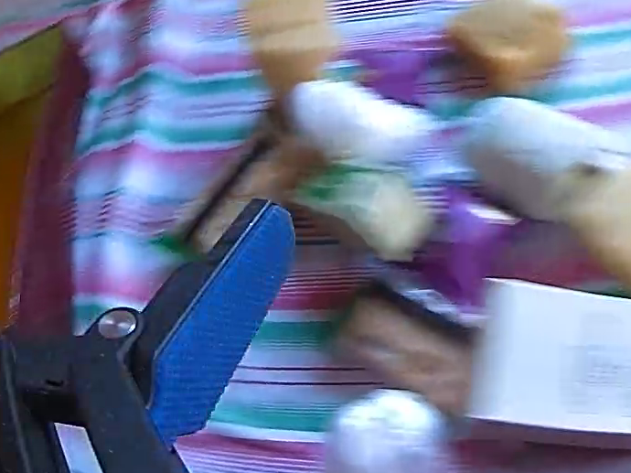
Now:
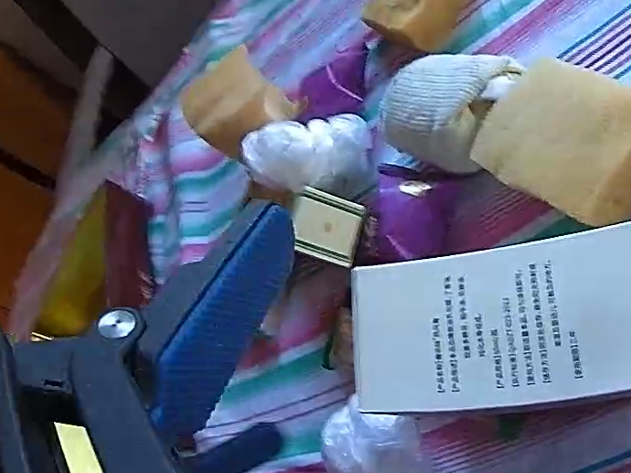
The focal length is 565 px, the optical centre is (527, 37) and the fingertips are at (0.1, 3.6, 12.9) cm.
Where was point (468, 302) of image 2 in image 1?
[598, 338]
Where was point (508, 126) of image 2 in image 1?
[614, 199]
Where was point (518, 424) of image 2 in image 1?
[531, 455]
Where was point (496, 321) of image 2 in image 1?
[622, 359]
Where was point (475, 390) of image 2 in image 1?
[593, 413]
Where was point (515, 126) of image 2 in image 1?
[620, 201]
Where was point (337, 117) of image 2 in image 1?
[407, 108]
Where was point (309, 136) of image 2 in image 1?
[376, 114]
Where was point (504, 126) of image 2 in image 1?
[610, 198]
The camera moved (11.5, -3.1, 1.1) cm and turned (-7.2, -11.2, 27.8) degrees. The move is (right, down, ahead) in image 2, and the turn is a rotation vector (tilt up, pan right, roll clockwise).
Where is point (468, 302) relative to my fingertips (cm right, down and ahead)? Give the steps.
In image 1: (598, 338)
Lens distortion: too large to triangulate
Estimated depth ~ 15.5 cm
Right of the camera ~ -1.7 cm
Down from the camera ~ 7.9 cm
From the fingertips = (right, down, depth) - fingertips = (-1.7, 7.9, 15.5) - (0.1, 3.6, 12.9) = (-1.8, 4.3, 2.6) cm
Is that point where the fingertips would close? no
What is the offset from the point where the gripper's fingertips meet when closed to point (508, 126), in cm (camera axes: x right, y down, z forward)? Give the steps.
In image 1: (614, 199)
Lens distortion: small
Without the rotation = (614, 199) rotated by (7.2, 11.2, -27.8) degrees = (777, 47)
Parallax in x = 777 - 508 = 269 px
Pixels from centre = 777 - 527 = 250 px
Depth = (focal length * move right - pixels from centre * move ahead) / parallax = (565 * 11.5 - 250 * 1.1) / 269 = (6497.5 - 275) / 269 = 6222.5 / 269 = 23.1 cm
Right of the camera = (x - centre x) * depth / focal length = (508 - 527) * 23.1 / 565 = -0.8 cm
Down from the camera = (y - centre y) * depth / focal length = (126 - 37) * 23.1 / 565 = 3.6 cm
From the fingertips = (right, down, depth) - fingertips = (-0.8, 3.6, 23.1) - (0.1, 3.6, 12.9) = (-0.9, 0.0, 10.2) cm
Is that point where the fingertips would close? no
